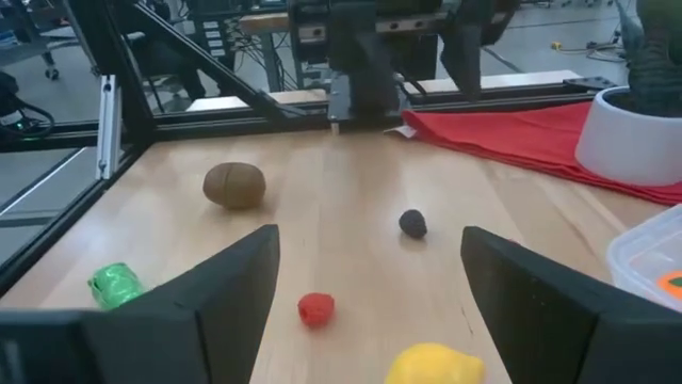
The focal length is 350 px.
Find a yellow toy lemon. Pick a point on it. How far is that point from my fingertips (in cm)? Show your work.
Where the fingertips would meet: at (374, 248), depth ~ 10.9 cm
Yellow toy lemon: at (429, 364), depth ~ 18.7 cm
Forward = object depth - fingertip depth = 18.7 - 10.9 = 7.8 cm
Right of the fingertips ~ 3.8 cm
Down from the fingertips ~ 7.6 cm
Distance = sqrt(forward**2 + right**2 + down**2) = sqrt(7.8**2 + 3.8**2 + 7.6**2) = 11.5 cm
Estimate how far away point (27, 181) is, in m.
2.196
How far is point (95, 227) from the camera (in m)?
0.379
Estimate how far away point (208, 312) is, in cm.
6.0
